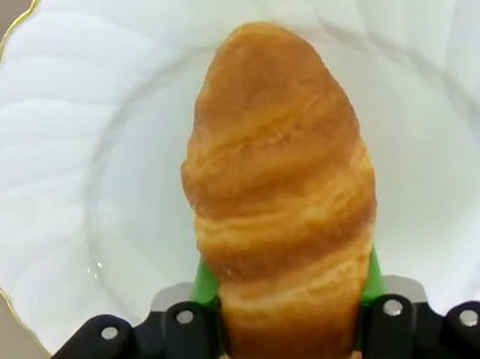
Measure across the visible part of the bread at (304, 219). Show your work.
Physical span ≈ 4.4 cm
Edge pixels: (194, 227), (375, 215)
Span in the image = sqrt((375 - 194)^2 + (227 - 215)^2) = 181 px
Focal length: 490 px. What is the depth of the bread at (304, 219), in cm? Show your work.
Depth = focal length * physical span / span in the image = 490 * 4.4 / 181 = 11.9 cm
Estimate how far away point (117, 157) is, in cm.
14.8
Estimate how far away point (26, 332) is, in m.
0.189
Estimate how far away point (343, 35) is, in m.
0.131
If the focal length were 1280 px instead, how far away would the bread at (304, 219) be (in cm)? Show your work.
Depth = focal length * physical span / span in the image = 1280 * 4.4 / 181 = 31.1 cm
